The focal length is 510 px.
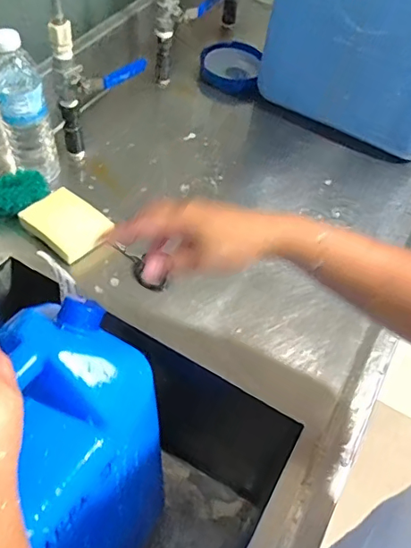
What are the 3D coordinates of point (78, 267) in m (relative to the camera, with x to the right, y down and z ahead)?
(-0.163, -0.008, 0.650)

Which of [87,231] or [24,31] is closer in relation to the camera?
[87,231]

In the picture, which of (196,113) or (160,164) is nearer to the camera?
(160,164)

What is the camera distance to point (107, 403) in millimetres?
439

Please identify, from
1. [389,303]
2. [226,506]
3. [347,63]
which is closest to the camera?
[389,303]

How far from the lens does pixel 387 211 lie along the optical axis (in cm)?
78.6

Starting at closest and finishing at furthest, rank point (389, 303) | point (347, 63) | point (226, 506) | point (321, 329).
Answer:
point (389, 303) → point (321, 329) → point (347, 63) → point (226, 506)

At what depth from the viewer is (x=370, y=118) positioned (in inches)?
31.92

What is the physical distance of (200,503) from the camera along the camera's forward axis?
0.83 metres

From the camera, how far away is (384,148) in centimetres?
84.3

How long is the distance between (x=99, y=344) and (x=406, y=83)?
23.46 inches

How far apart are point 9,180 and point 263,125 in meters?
0.41

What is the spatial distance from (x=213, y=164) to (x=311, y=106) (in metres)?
0.20

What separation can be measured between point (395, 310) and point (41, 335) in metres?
0.30

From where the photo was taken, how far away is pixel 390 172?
0.84m

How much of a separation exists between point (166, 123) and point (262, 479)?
2.027 ft

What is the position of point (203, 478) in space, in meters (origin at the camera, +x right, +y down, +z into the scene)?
(-0.004, 0.343, 0.851)

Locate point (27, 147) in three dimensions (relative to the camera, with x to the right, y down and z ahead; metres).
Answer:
(-0.241, -0.172, 0.689)

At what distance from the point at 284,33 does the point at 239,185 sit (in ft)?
0.78

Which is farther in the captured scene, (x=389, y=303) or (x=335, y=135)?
(x=335, y=135)

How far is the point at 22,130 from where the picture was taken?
0.67 metres

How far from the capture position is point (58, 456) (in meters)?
0.43

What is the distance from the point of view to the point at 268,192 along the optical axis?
775mm
